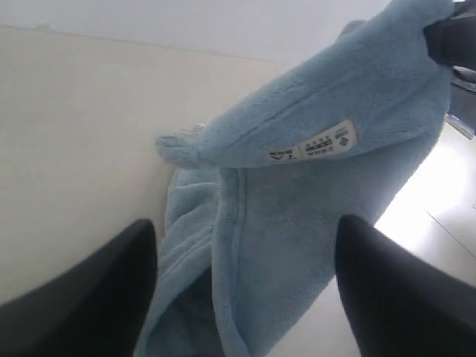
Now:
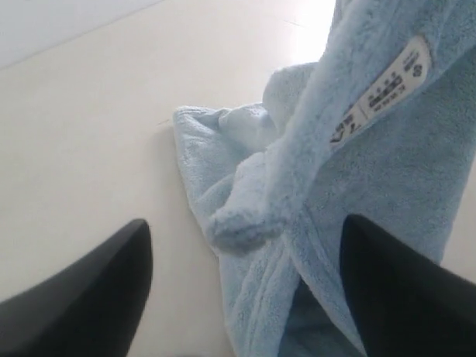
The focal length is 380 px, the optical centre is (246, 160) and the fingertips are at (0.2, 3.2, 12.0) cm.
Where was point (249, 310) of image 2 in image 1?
[168, 265]
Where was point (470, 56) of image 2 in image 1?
[385, 151]
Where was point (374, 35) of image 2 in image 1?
[299, 89]
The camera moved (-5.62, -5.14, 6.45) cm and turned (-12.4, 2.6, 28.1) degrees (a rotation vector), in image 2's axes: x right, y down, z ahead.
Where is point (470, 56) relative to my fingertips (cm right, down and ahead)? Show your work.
Same point in image 1: (385, 151)
Lens distortion: small
With the camera's turn undone = (385, 151) rotated by (12.4, -2.6, -28.1) degrees = (331, 8)
Parallax in x = 331 - 470 = -139 px
Pixels from centre = 331 - 246 = 85 px
Depth = (focal length × move right - pixels from centre × move ahead) / parallax = (380 × (-5.62) - 85 × 6.45) / (-139) = (-2135.6 - 548.25) / (-139) = -2683.85 / (-139) = 19.3 cm
Right of the camera ≈ 11.2 cm
Down from the camera ≈ -5.2 cm
Offset = (right, down, depth) - fingertips = (11.2, -5.2, 19.3) - (0.2, 3.2, 12.0) = (11.0, -8.4, 7.3) cm
Between the fingers? no
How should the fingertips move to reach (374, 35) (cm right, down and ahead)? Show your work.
Same point in image 1: (299, 89)
Lens distortion: small
With the camera's turn undone = (299, 89) rotated by (12.4, -2.6, -28.1) degrees = (222, -12)
Parallax in x = 222 - 374 = -152 px
Pixels from centre = 222 - 246 = -24 px
Depth = (focal length × move right - pixels from centre × move ahead) / parallax = (380 × (-5.62) - (-24) × 6.45) / (-152) = (-2135.6 - (-154.8)) / (-152) = -1980.8 / (-152) = 13.0 cm
Right of the camera = (x - centre x) × depth / focal length = (374 - 246) × 13.0 / 380 = 4.4 cm
Down from the camera = (y - centre y) × depth / focal length = (35 - 160) × 13.0 / 380 = -4.3 cm
Offset = (right, down, depth) - fingertips = (4.4, -4.3, 13.0) - (0.2, 3.2, 12.0) = (4.2, -7.5, 1.0) cm
Between the fingers? no
